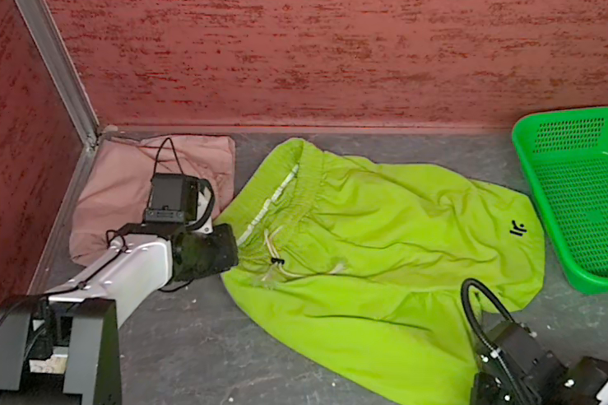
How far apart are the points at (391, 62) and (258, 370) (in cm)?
59.9
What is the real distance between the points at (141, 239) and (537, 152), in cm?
80.4
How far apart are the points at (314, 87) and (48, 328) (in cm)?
76.3
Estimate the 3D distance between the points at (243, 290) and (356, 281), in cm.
18.1
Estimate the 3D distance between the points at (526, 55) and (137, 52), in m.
0.732
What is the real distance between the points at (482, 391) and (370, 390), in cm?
17.8
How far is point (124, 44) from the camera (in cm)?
111.1
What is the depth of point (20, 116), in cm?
102.1
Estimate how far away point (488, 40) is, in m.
1.091
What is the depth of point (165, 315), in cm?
97.6
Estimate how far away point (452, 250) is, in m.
1.044
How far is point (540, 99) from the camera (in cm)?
120.8
